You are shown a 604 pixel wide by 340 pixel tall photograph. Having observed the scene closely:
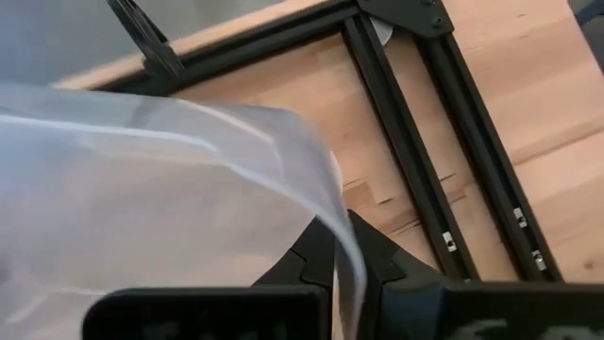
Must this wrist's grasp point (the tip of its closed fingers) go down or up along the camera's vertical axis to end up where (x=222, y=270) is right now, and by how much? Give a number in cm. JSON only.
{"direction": "down", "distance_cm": 5.7}

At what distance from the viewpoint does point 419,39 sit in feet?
0.83

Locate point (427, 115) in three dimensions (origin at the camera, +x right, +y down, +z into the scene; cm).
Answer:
(9.9, -4.5, 25.2)

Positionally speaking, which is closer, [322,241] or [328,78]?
[322,241]

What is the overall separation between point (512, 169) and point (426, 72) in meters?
0.10

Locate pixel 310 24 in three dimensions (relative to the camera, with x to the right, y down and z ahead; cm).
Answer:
(0.4, -11.7, 24.5)

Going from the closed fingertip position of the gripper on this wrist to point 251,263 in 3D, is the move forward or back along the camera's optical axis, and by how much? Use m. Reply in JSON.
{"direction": "forward", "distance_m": 0.126}

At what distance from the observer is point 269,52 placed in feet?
0.83

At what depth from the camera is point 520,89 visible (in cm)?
25.5

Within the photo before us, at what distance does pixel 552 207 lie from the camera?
0.24 m

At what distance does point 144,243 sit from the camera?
23.3 cm

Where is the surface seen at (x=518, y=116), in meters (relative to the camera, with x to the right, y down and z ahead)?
(0.175, -0.045, 0.251)

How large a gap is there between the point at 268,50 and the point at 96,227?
7.53 inches

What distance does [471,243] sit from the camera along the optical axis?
9.45 inches

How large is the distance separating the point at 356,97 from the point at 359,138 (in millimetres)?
34

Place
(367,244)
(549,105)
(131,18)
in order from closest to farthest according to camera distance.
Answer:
(367,244), (131,18), (549,105)

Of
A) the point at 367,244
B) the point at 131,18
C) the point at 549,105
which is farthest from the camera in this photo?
the point at 549,105

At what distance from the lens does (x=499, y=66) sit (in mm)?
257

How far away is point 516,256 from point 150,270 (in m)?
0.28

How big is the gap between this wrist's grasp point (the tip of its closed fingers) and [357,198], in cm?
14.1

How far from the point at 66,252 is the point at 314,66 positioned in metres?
0.24

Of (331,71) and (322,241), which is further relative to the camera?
(331,71)

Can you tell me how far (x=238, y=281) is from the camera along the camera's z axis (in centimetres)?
23.4

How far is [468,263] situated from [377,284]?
19.3cm

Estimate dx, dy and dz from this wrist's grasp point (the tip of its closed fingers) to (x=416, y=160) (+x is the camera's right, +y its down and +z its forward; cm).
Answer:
(7.5, -2.7, 12.8)

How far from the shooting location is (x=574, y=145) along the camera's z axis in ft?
0.82
